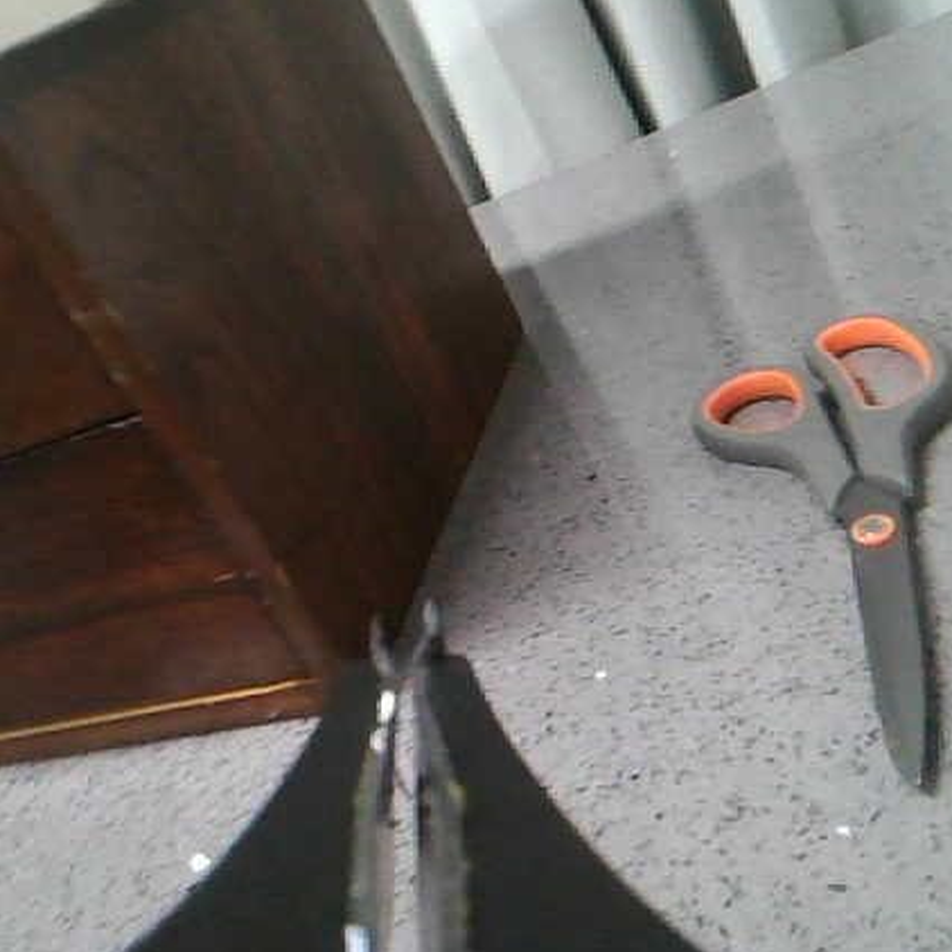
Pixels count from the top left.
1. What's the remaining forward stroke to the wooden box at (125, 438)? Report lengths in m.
~0.190 m
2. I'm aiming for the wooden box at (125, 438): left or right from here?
Left
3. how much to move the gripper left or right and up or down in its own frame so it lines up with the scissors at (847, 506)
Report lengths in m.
Right by 0.125 m and down by 0.055 m
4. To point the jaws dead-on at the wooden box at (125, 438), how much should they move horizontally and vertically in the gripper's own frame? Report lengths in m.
Left by 0.075 m and down by 0.038 m
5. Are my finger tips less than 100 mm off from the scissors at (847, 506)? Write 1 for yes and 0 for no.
0
